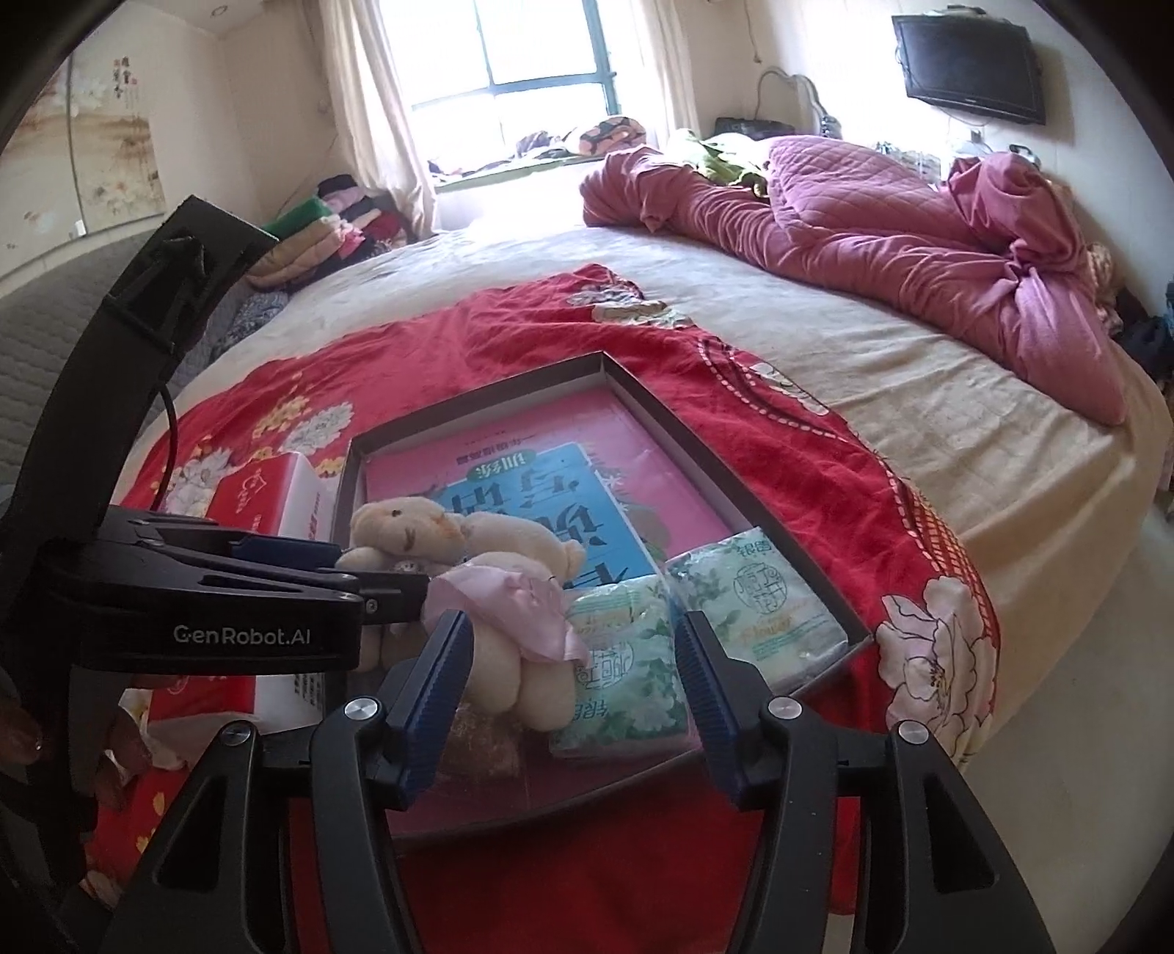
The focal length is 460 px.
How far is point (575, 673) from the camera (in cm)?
16.5
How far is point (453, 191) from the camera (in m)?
2.27
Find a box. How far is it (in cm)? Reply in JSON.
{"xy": [462, 452], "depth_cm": 34.1}
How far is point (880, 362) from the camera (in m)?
0.35
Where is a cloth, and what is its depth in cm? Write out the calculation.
Position in the image: (519, 604)
Edges: (426, 596), (569, 625)
Size in the image = sqrt((569 - 426)^2 + (625 - 596)^2) = 146 px
True size: about 5.3 cm
Distance = focal length * true size / size in the image = 460 * 5.3 / 146 = 16.7 cm
